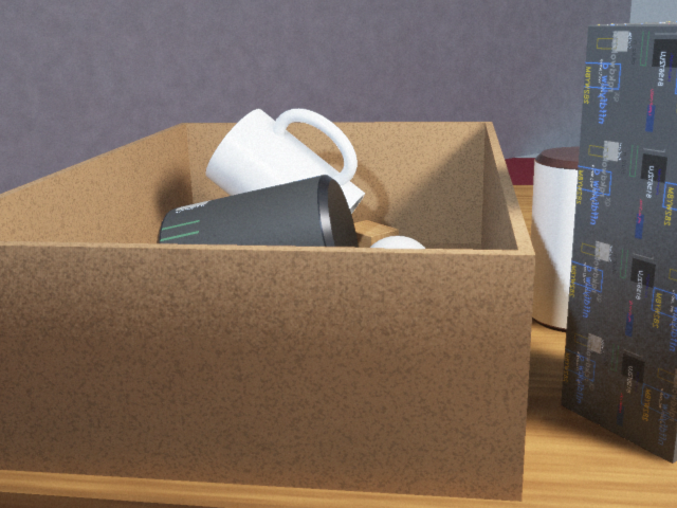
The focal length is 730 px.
In this photo, does the spot at column 5, row 234 lie less than 26 cm from the point the shot was taken from? Return a boolean. Answer: False
In this photo, does the box located at column 676, row 223 lie less than 65 cm from the point the shot was taken from? Return a boolean. Answer: True
In this photo, does the spot at column 22, row 289 lie less than 10 cm from the point the shot was taken from? Return a boolean. Answer: False
In this photo, does the spot at column 662, row 285 lie less than 10 cm from the point the shot was taken from? Return a boolean. Answer: False
In this photo, does the spot at column 211, row 298 lie less than 63 cm from the point the shot was taken from? Return a boolean. Answer: True
